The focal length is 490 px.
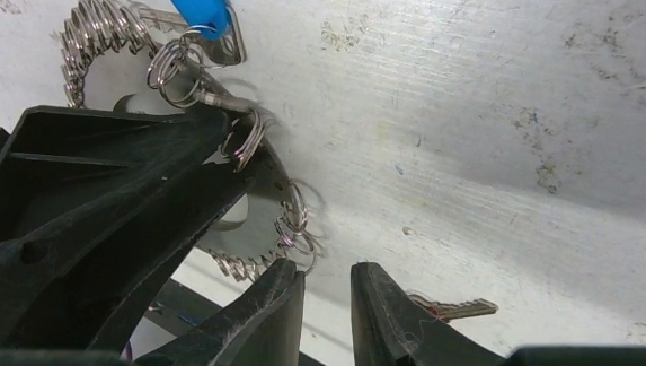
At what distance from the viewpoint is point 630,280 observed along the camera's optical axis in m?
0.15

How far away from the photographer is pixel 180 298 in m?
0.43

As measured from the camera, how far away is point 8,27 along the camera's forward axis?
27.5 cm

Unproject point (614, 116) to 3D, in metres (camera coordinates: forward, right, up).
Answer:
(0.121, 0.073, 0.016)

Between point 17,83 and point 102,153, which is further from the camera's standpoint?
point 17,83

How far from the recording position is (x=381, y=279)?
115mm

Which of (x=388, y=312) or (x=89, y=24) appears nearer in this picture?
(x=388, y=312)

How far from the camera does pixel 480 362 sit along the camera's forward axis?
0.07 m

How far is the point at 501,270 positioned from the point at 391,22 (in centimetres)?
9.9

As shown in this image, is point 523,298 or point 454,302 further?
point 454,302

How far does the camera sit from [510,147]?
143 mm

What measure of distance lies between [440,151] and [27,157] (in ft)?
0.48

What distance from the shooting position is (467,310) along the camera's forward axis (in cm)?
20.4

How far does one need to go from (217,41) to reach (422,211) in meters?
0.10

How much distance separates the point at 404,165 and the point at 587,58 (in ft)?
0.23

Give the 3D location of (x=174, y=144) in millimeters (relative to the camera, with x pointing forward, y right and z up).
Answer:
(186, -56, 14)

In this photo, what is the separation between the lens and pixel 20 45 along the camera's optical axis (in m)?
0.28

